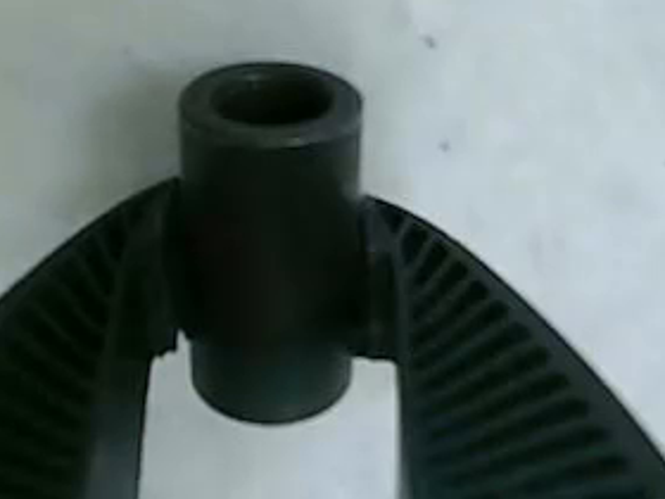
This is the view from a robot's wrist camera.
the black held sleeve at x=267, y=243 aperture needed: 2 centimeters
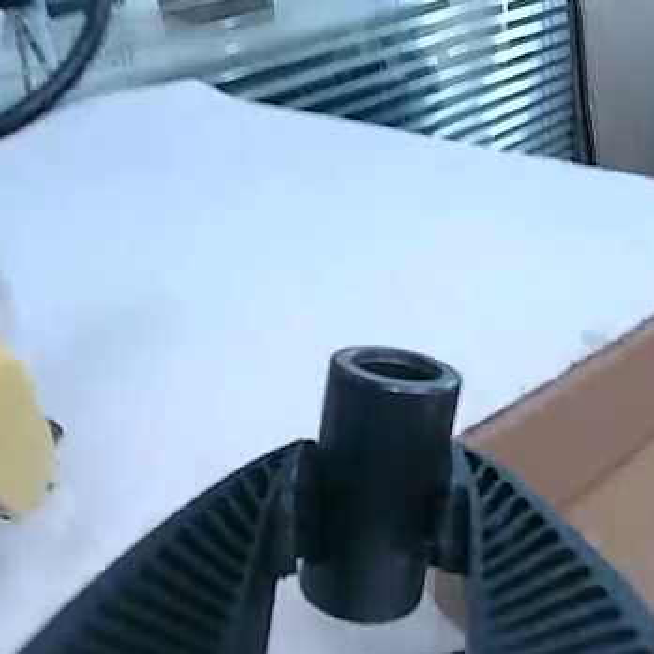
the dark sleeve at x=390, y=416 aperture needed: 2 centimeters
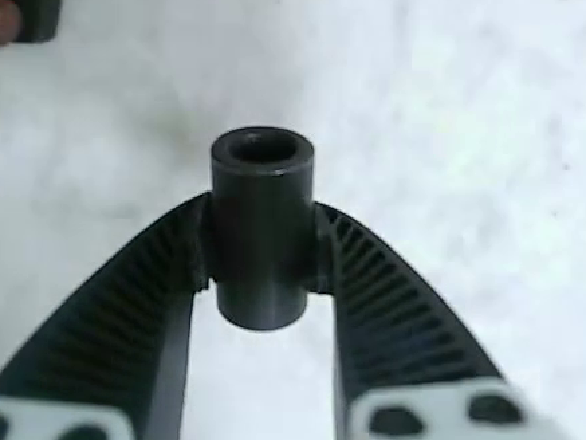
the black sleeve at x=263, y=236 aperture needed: 2 centimeters
